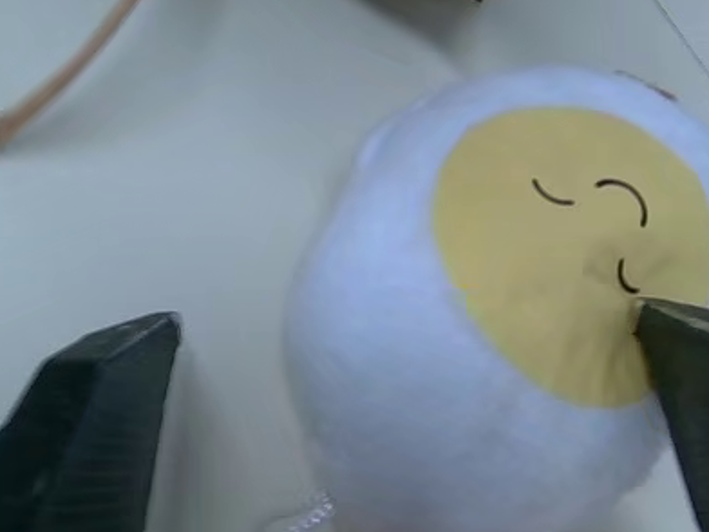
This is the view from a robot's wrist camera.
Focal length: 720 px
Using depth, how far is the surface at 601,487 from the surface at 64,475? 67 mm
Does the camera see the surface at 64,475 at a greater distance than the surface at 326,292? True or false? false
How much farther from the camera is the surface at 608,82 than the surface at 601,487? 23 mm
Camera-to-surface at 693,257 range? 106 mm
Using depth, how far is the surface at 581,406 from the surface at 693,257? 32 mm
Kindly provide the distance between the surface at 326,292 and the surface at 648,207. 50 mm
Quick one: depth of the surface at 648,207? 106 mm
